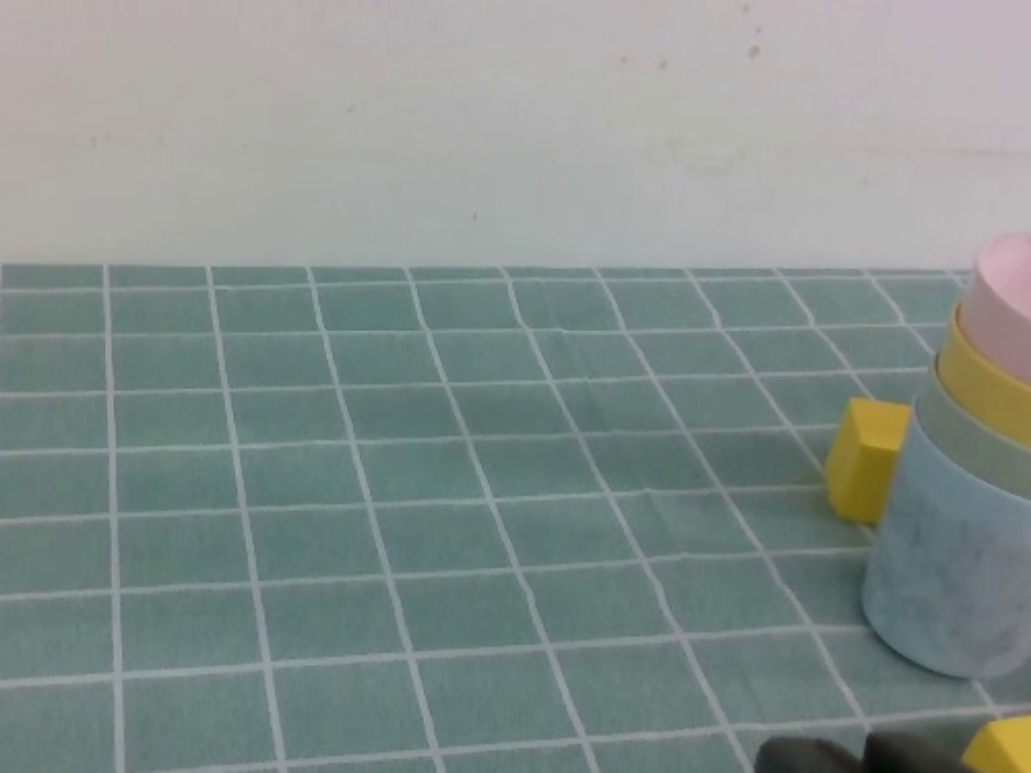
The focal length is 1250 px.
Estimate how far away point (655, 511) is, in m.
0.49
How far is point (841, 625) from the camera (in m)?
0.45
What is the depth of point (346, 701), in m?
0.40
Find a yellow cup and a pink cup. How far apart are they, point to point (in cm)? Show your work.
Yellow cup: pixel (974, 381), depth ≈ 37.3 cm
Pink cup: pixel (996, 304), depth ≈ 36.2 cm
Offset across the image ≈ 2.1 cm
Depth offset = 37.3 − 36.2 = 1.1 cm
Total distance = √(offset across the image² + depth offset²) = √(2.1² + 1.1²) = 2.4 cm
